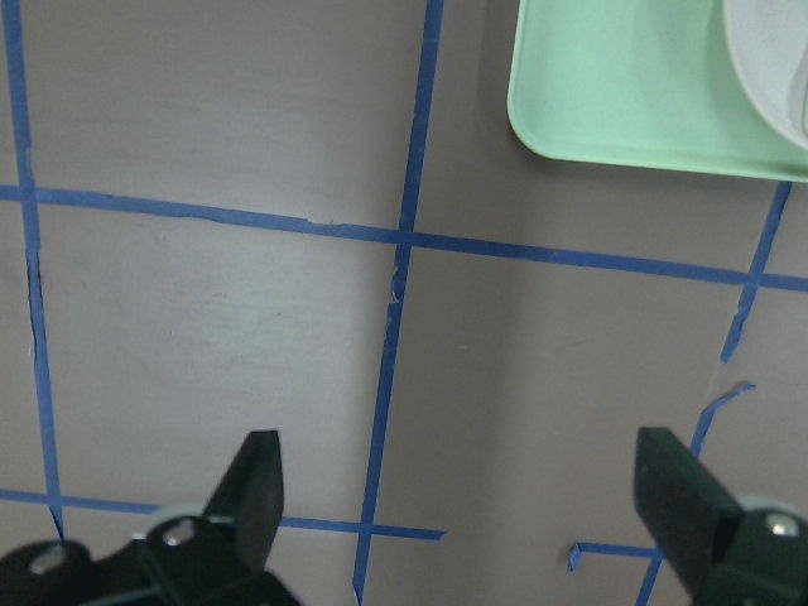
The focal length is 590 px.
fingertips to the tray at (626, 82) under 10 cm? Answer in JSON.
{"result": false}
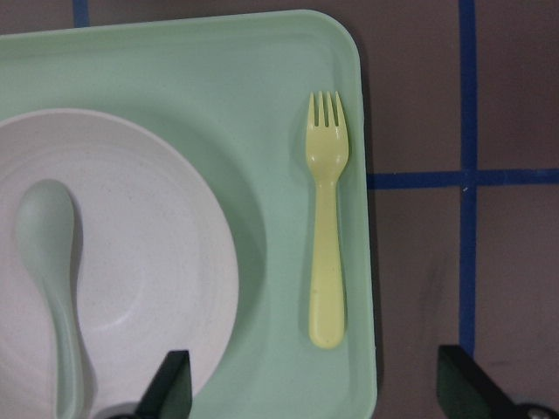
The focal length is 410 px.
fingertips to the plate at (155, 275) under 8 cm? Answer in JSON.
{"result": false}
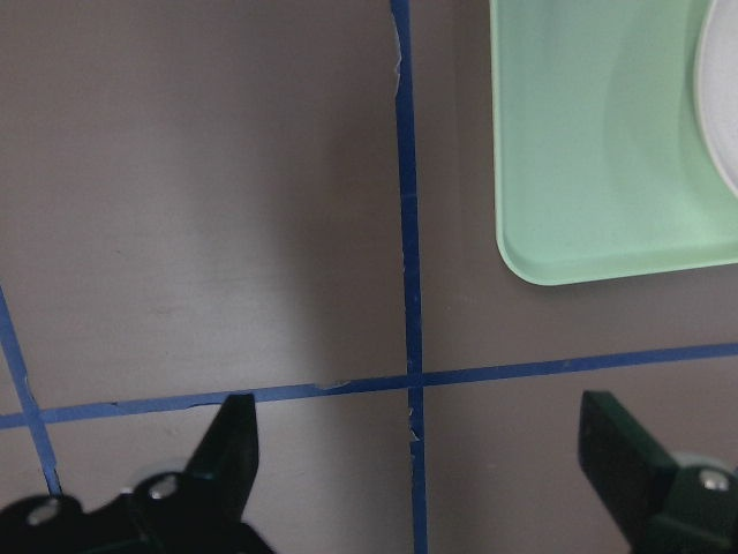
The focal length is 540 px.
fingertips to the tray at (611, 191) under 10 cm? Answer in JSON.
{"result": false}
